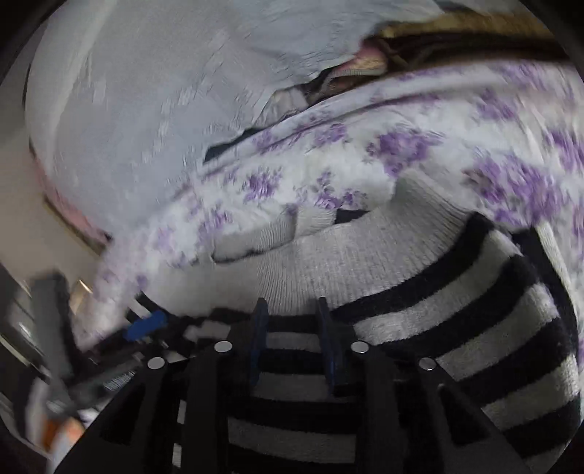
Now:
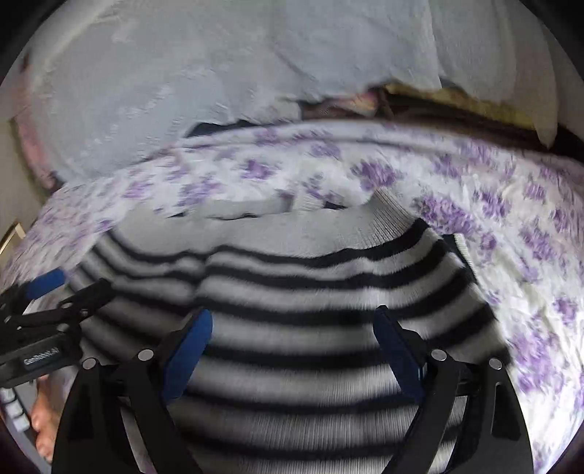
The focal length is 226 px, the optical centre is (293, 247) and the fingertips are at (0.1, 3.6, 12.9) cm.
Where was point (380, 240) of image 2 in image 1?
[417, 266]
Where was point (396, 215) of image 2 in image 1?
[436, 214]
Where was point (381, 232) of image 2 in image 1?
[416, 250]
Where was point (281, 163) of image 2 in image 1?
[280, 170]
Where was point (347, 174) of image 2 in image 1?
[363, 159]
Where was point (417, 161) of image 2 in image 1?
[452, 109]
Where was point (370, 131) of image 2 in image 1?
[379, 89]
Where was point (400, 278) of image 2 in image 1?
[451, 336]
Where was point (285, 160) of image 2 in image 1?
[285, 164]
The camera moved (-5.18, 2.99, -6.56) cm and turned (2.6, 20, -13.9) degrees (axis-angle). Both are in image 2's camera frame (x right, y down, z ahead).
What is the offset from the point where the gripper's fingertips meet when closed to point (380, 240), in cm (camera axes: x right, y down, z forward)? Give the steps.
Match in image 1: (417, 266)
Lens distortion: noticeable, but triangulation still works here
With the camera's turn undone = (417, 266) rotated by (-2.6, -20, 13.9) degrees = (321, 291)
Disparity in x = 321 − 380 = -59 px
Pixels from centre = 321 − 293 = 28 px
Depth = (focal length × move right − pixels from centre × move ahead) / disparity = (226 × (-5.18) − 28 × (-6.56)) / (-59) = (-1170.68 − (-183.68)) / (-59) = -987 / (-59) = 16.7 cm
Right of the camera ≈ 6.8 cm
Down from the camera ≈ -0.6 cm
Offset = (right, down, depth) − fingertips = (6.8, -0.6, 16.7) − (0.1, 3.6, 12.9) = (6.7, -4.2, 3.8) cm
Is that point where the fingertips would close? no
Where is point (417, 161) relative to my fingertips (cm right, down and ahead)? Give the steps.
Match in image 1: (452, 109)
Lens distortion: too large to triangulate
Depth ≈ 23.1 cm
Right of the camera ≈ 15.1 cm
Down from the camera ≈ -10.6 cm
Offset = (right, down, depth) − fingertips = (15.1, -10.6, 23.1) − (0.1, 3.6, 12.9) = (15.0, -14.2, 10.2) cm
Is that point where the fingertips would close? no
